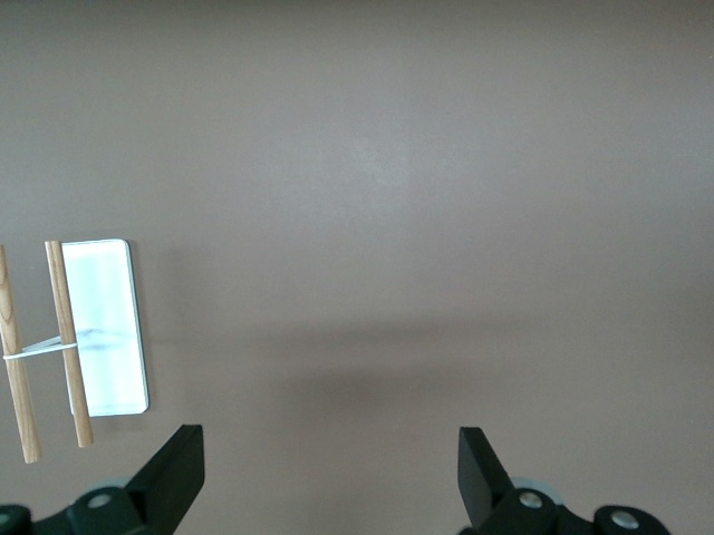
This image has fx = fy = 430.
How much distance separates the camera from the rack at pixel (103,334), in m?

0.585 m

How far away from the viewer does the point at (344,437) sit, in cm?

59.3 cm

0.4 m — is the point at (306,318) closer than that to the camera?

no

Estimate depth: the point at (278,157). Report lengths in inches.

21.9 in

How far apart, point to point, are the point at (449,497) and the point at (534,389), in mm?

192 mm

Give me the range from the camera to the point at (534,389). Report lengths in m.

0.576 m

